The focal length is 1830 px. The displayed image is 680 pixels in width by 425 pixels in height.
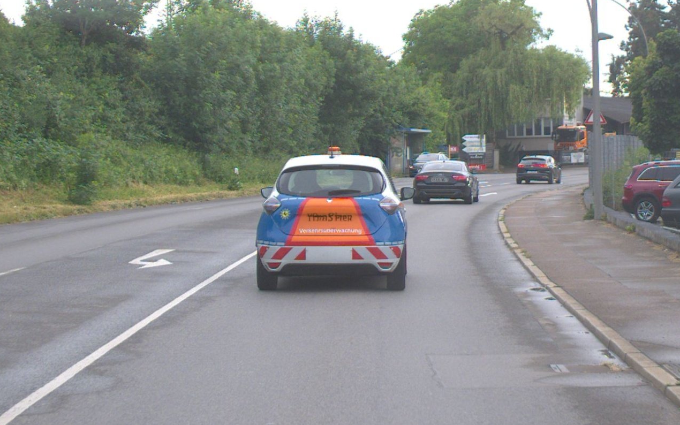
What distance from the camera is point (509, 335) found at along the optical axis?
1548cm

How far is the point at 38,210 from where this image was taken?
41446 millimetres

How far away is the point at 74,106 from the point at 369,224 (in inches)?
1431

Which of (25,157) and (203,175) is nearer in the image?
(25,157)

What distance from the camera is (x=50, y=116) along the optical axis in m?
52.0

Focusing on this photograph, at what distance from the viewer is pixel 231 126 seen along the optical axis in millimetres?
71311

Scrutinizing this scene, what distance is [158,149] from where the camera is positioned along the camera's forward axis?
63487 millimetres

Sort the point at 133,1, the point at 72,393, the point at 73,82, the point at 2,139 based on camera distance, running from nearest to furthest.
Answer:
the point at 72,393 → the point at 2,139 → the point at 73,82 → the point at 133,1

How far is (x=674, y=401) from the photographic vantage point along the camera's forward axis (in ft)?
37.1

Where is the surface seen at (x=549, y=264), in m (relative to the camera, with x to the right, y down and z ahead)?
(2.79, 0.68, 24.45)

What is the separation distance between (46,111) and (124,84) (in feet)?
36.2

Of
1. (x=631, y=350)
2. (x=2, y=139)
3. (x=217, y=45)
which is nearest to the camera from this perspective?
(x=631, y=350)

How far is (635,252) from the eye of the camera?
26.1 m

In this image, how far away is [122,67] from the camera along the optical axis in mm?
65109

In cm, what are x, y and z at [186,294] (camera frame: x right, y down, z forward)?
(-160, 86, 1921)

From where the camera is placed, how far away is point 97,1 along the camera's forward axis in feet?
209

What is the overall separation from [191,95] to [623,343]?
56640 mm

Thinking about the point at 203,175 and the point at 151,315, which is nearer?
the point at 151,315

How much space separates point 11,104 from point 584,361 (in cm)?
3749

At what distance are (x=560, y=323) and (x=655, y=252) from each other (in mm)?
9373

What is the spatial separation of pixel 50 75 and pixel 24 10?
2.07 metres

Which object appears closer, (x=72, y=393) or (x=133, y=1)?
(x=72, y=393)

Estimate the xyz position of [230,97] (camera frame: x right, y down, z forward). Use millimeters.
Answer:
(-4262, -4448, 71427)
